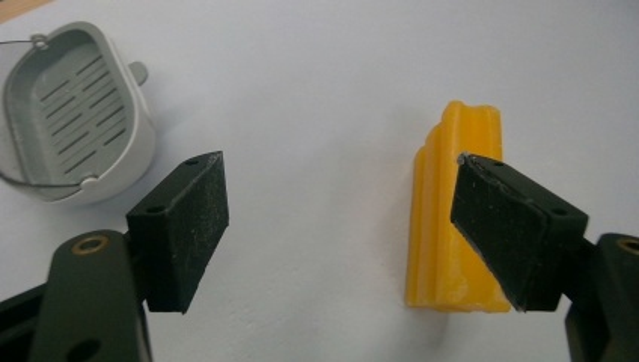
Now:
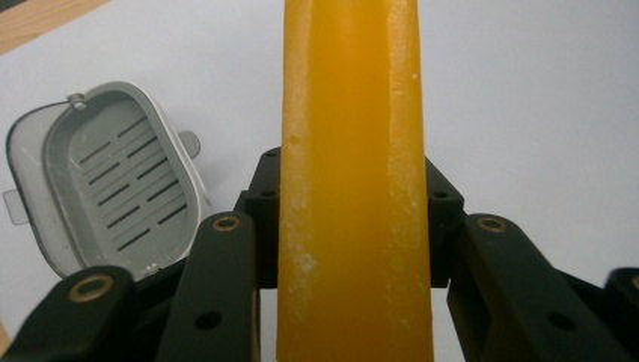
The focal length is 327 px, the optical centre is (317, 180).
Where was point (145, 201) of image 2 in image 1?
[94, 126]
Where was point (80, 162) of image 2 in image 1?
[41, 99]
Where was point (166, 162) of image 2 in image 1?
[115, 90]
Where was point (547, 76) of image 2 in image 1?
[499, 26]
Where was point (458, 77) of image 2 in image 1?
[411, 31]
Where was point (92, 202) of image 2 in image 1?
[47, 133]
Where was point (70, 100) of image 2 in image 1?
[32, 39]
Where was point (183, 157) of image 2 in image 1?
[130, 84]
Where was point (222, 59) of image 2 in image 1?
[187, 25]
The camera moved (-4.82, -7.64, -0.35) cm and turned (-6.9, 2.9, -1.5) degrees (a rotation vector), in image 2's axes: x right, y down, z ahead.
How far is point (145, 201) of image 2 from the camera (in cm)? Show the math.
Same point in image 1: (94, 126)
Lens distortion: small
Corrected for the turn = (94, 126) rotated by (6.9, -2.9, 1.5) degrees = (64, 75)
Shift in y = 75 - 201 = -126 px
Pixels from centre = 75 - 180 = -105 px
Depth = (focal length × move down - pixels from centre × move ahead) / shift = (327 × (-7.64) - (-105) × (-0.35)) / (-126) = (-2498.28 - 36.75) / (-126) = -2535.03 / (-126) = 20.1 cm
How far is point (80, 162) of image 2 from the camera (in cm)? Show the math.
Same point in image 1: (41, 99)
Lens distortion: small
Corrected for the turn = (41, 99) rotated by (6.9, -2.9, 1.5) degrees = (2, 42)
Shift in y = 42 - 162 = -120 px
Pixels from centre = 42 - 180 = -138 px
Depth = (focal length × move down - pixels from centre × move ahead) / shift = (327 × (-7.64) - (-138) × (-0.35)) / (-120) = (-2498.28 - 48.3) / (-120) = -2546.58 / (-120) = 21.2 cm
